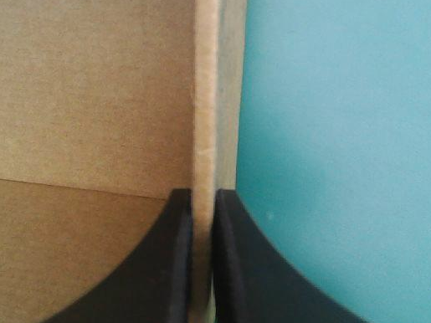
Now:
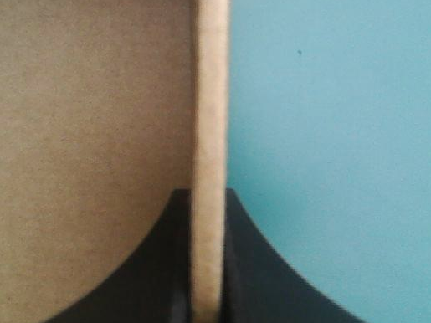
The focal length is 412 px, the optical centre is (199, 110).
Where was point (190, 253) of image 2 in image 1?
on the gripper
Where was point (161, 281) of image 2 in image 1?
on the gripper
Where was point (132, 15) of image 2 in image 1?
out of view
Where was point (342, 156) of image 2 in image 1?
[375, 15]
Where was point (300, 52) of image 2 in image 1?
out of view
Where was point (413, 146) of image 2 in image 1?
out of view
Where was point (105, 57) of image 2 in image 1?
out of view
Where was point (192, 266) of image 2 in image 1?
on the gripper
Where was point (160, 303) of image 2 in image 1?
on the gripper
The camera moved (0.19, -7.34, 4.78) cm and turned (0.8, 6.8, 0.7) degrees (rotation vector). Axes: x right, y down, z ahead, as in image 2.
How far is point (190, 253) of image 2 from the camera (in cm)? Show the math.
Same point in image 1: it moves with the camera, so can't triangulate
Depth by eye ≈ 8.3 cm
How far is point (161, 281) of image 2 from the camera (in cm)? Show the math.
Same point in image 1: it moves with the camera, so can't triangulate
Depth by eye ≈ 7.3 cm
